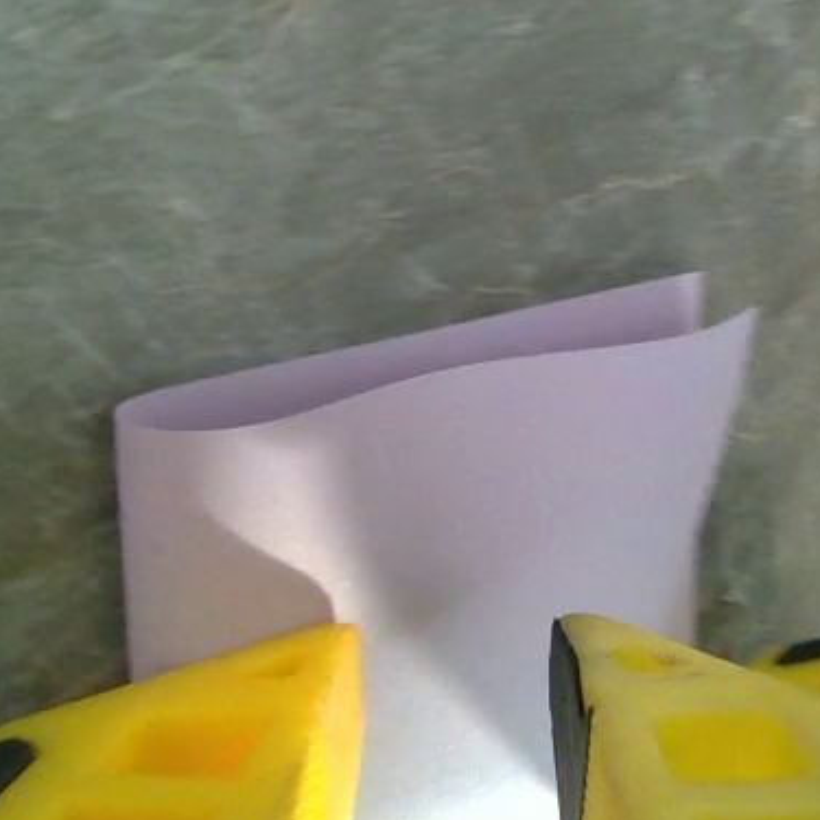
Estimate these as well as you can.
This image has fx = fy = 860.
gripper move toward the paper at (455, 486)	right by 1 millimeter; up by 10 millimeters; forward by 19 millimeters
